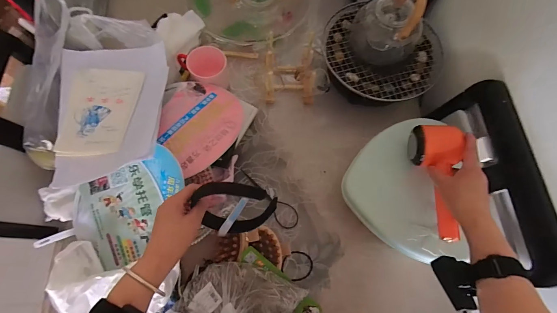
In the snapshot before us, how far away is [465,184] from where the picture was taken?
43.5 cm

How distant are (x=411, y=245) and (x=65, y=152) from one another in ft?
2.148

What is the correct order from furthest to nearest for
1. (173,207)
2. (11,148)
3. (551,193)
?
(11,148) → (551,193) → (173,207)

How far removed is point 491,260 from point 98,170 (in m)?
0.636

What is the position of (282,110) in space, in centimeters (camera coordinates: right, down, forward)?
(1.0, -11.0, 69.1)

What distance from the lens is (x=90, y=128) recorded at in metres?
0.544

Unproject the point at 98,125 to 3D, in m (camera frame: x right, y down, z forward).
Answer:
(-0.344, -0.059, 0.548)

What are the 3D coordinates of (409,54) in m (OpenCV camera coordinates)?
(0.282, -0.221, 0.619)

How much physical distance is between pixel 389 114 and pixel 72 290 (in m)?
0.723

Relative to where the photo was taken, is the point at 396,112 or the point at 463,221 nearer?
the point at 463,221

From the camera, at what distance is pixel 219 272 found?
48.4cm

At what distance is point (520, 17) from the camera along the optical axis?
0.546m

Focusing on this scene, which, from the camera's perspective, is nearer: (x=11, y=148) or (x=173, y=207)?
(x=173, y=207)

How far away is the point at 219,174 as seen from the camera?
60.1cm

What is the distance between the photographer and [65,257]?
1.690 feet

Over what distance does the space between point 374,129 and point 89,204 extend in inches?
24.19

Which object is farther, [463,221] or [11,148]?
[11,148]

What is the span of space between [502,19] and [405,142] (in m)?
0.328

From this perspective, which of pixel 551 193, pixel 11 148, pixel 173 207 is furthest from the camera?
pixel 11 148

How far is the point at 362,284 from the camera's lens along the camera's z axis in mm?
565

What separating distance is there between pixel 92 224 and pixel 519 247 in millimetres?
768

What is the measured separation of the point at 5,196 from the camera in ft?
1.773

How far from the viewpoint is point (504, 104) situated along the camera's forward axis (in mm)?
521
